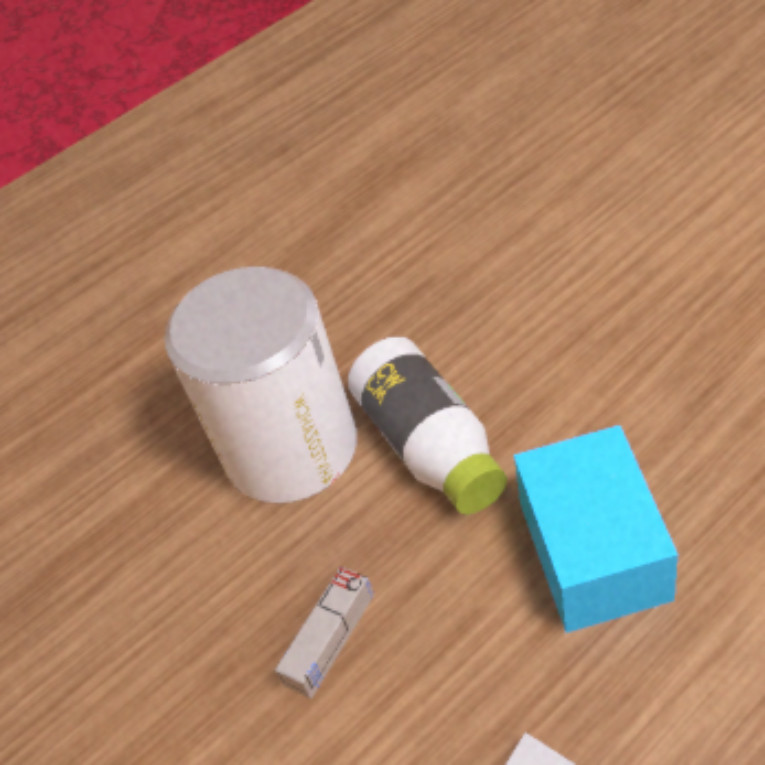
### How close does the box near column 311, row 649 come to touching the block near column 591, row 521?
3.3 inches

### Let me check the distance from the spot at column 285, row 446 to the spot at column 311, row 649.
3.9 inches

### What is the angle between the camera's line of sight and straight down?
40°

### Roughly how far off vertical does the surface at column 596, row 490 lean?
90°

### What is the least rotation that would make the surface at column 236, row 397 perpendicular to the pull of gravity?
90°

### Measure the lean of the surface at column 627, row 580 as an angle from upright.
1°

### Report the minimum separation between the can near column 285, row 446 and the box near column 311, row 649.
2.2 inches

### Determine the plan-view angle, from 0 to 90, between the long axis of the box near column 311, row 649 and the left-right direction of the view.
60°

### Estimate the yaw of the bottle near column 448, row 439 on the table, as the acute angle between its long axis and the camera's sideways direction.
60°

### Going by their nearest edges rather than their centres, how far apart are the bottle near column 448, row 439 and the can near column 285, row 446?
0.2 inches

